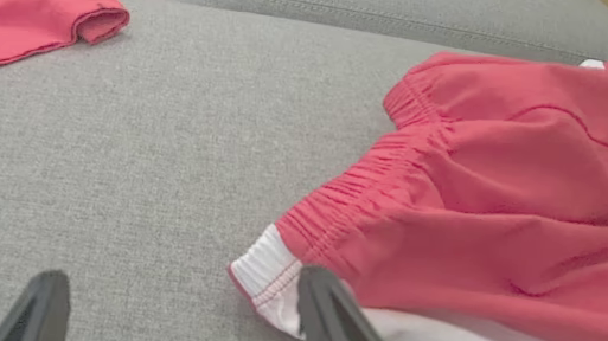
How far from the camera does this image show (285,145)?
290 mm

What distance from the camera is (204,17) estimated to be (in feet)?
1.379

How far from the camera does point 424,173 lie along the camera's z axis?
0.701ft

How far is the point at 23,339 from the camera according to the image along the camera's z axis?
79 millimetres

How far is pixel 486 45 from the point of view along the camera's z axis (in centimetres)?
66.6

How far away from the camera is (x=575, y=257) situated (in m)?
0.240

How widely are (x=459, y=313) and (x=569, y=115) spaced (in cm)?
8.5

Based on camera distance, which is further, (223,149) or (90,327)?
(223,149)

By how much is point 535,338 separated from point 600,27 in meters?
0.624

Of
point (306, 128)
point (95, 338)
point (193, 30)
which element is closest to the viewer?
point (95, 338)

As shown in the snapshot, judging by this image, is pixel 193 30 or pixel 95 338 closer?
pixel 95 338

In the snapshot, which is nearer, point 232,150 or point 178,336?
point 178,336

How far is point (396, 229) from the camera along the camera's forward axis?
191 millimetres

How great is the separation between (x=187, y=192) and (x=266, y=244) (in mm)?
67

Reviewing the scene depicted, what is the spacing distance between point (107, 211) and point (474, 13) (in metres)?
0.556

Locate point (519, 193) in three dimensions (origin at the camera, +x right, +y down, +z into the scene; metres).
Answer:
(0.075, 0.009, 0.226)

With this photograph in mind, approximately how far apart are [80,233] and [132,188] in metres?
0.034

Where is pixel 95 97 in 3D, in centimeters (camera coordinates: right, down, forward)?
(-10.5, -3.8, 28.6)

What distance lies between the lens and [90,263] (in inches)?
7.84

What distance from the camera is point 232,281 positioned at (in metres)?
0.192

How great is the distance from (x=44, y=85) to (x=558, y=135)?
23.1 centimetres

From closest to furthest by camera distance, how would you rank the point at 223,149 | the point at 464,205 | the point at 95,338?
the point at 95,338, the point at 464,205, the point at 223,149

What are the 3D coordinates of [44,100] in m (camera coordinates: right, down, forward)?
(-0.127, -0.036, 0.274)
